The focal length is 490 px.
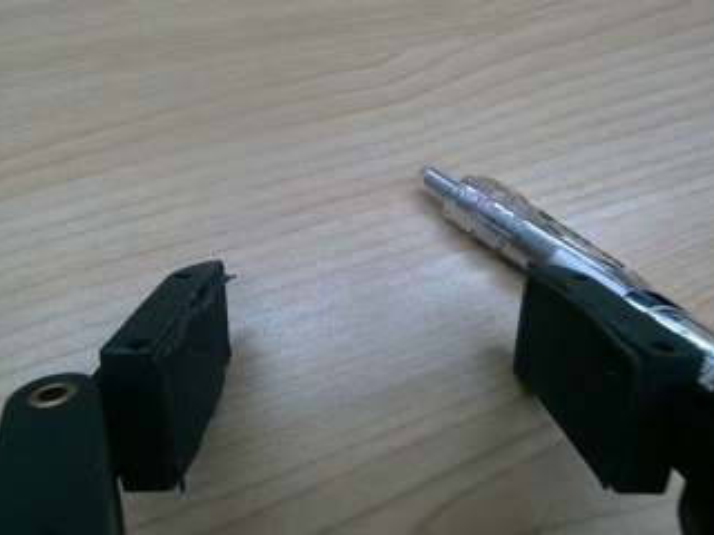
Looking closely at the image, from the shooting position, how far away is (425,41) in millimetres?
163

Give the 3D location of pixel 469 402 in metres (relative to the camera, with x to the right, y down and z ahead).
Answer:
(0.023, 0.028, 0.103)

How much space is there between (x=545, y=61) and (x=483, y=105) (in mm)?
32

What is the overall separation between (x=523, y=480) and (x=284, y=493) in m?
0.046

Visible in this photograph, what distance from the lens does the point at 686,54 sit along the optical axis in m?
0.166

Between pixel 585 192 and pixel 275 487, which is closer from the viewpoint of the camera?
pixel 275 487

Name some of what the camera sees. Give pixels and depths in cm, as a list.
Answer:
- pen (523,228): 11.4 cm

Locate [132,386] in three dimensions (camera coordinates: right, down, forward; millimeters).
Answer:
(-30, 16, 62)

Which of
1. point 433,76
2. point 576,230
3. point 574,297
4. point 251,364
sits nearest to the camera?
point 574,297

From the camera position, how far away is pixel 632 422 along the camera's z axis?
0.222ft

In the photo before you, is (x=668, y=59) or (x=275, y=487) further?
(x=668, y=59)

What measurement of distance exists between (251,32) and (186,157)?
0.191 ft

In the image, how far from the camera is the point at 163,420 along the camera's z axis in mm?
63

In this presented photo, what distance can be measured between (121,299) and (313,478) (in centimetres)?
6.0

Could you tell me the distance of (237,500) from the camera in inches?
3.57

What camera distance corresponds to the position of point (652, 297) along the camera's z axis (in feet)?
0.306

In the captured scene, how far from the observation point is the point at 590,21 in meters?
0.173

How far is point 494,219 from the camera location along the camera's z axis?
0.116m
